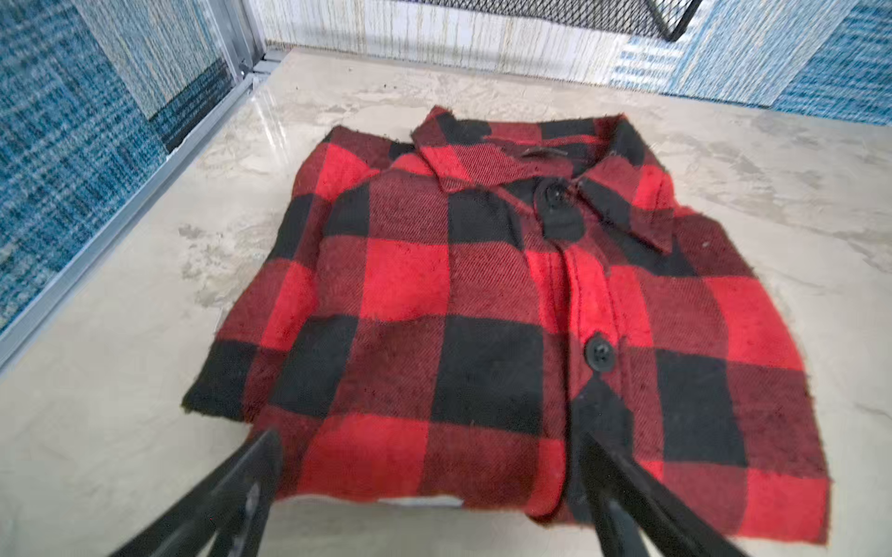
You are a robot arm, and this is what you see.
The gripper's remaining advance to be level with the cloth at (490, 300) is 49 mm.
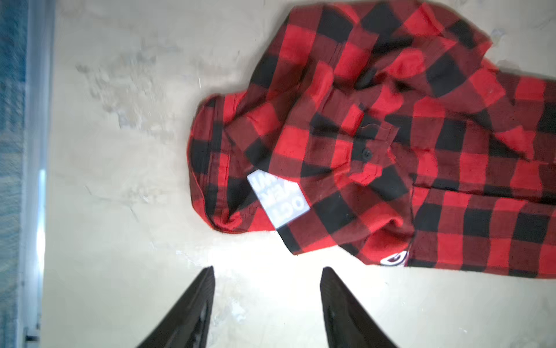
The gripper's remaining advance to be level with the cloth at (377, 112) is 193 mm.
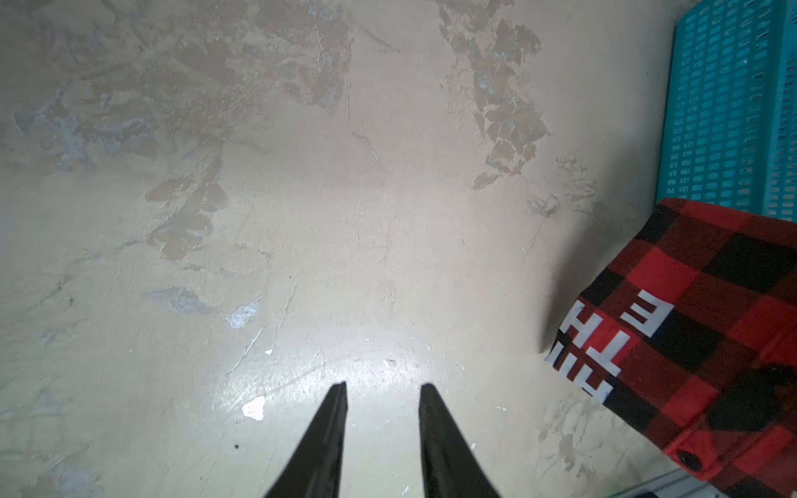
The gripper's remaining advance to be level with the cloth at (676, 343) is 117 mm.
